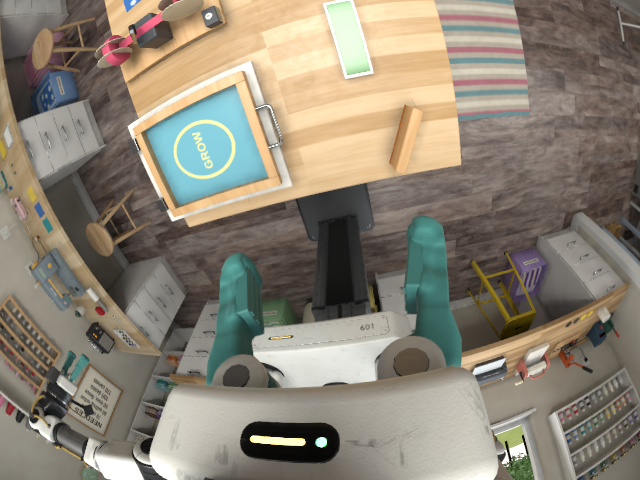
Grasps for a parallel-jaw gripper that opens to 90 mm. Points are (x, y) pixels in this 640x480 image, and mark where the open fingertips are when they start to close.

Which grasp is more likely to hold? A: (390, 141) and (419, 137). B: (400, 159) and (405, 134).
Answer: A

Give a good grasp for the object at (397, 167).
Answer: [[389, 140], [421, 137]]

